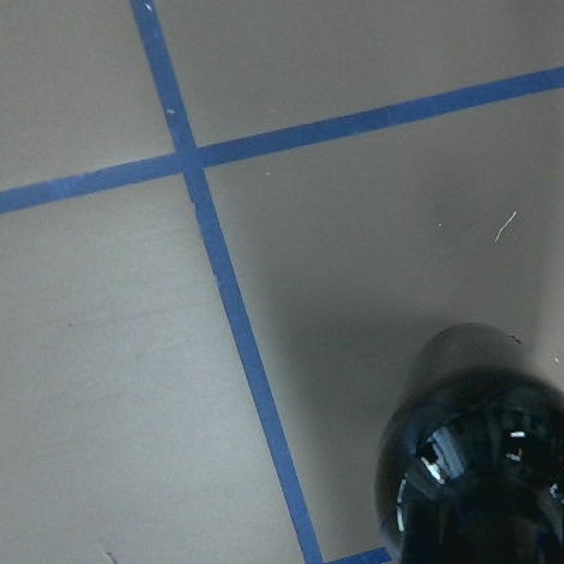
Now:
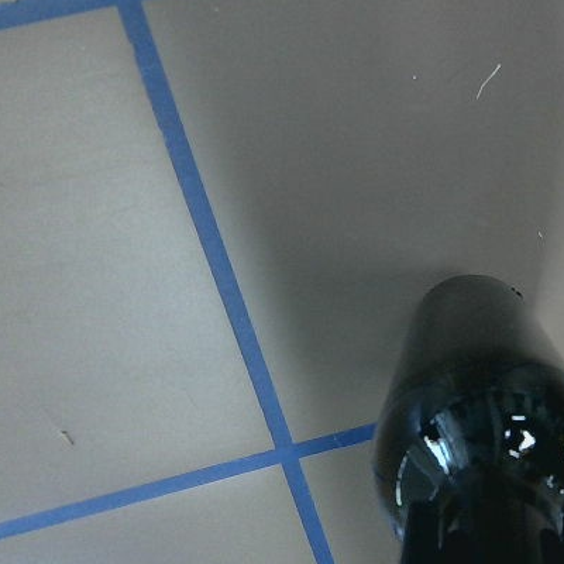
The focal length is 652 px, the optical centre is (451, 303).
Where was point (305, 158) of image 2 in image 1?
[341, 297]
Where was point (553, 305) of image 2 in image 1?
out of view
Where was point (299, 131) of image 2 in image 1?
[337, 274]
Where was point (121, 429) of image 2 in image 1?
[162, 550]
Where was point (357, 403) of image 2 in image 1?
hidden
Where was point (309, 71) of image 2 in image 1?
[347, 222]
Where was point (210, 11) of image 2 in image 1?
[263, 175]
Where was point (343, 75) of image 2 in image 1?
[377, 225]
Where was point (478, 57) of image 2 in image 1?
[497, 206]
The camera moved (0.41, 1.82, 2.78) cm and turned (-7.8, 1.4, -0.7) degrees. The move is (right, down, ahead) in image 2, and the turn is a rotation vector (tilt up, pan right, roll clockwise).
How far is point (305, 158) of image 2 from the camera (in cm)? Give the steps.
Same point in image 1: (341, 297)
Lens distortion: small
With the camera's turn undone = (341, 297) rotated by (7.8, -1.4, 0.7) degrees = (324, 206)
Disparity in y = 206 − 158 = 48 px
Pixels from centre = 206 − 303 = -97 px
Depth = (focal length × move down − pixels from centre × move ahead) / disparity = (652 × 1.82 − (-97) × 2.78) / 48 = (1186.64 − (-269.66)) / 48 = 1456.3 / 48 = 30.3 cm
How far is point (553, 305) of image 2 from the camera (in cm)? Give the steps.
Same point in image 1: out of view, so can't triangulate
Depth ≈ 36.1 cm
